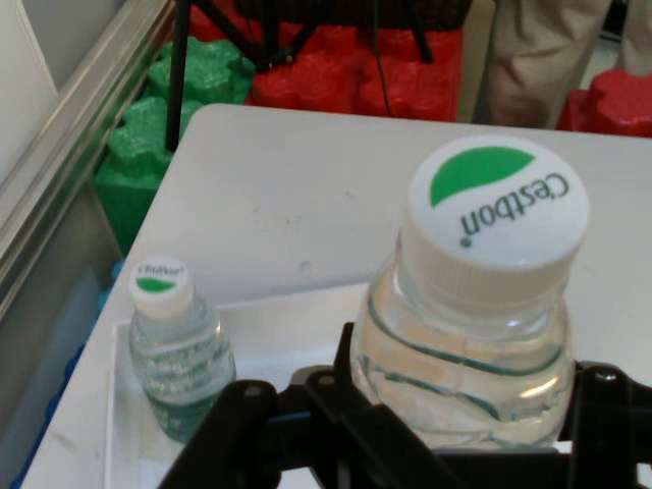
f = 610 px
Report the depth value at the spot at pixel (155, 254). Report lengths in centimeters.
Approximately 58.2 cm.
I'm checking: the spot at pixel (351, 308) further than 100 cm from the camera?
No
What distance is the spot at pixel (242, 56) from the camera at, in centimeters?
Close to 88.0 cm.
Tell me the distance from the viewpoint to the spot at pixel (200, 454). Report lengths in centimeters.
The camera is 11.1 cm from the spot at pixel (200, 454).
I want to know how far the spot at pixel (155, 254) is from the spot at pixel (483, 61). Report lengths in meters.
Estimated: 0.752 m.
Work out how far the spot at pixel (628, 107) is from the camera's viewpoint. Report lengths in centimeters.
Approximately 77.5 cm.
